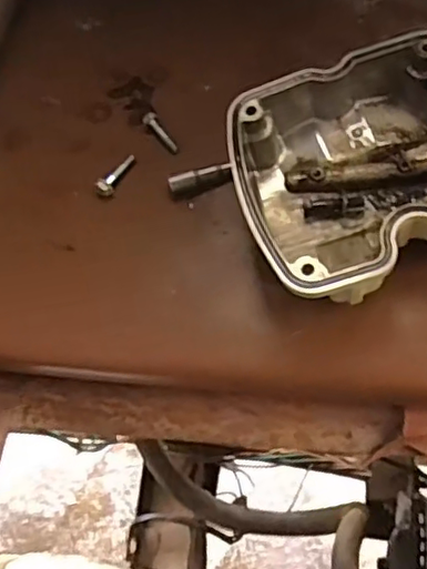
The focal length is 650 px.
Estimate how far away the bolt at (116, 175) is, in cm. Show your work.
Opposite edges: (96, 193), (135, 161)
Physical size ≈ 3.3 cm
Size in pixels = √((135 − 96)² + (193 − 161)²) = 50 px
Depth = focal length × physical size ÷ size in pixels = 650 × 3.3 ÷ 50 = 42.9 cm
